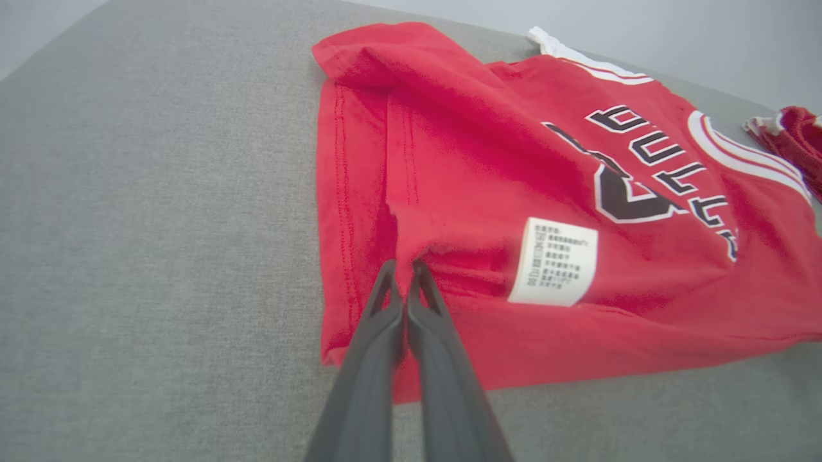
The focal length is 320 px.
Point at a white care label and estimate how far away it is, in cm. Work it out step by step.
Position in the image: (555, 262)
Endpoints: (547, 305), (564, 224)
Apparent span = √((564 − 547)² + (305 − 224)²) = 83 px
Actual span ≈ 2.9 cm
Depth = focal length × actual span ÷ apparent span = 320 × 2.9 ÷ 83 = 11.2 cm
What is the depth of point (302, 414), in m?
0.134
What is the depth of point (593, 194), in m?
0.191
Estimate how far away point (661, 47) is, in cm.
60.6
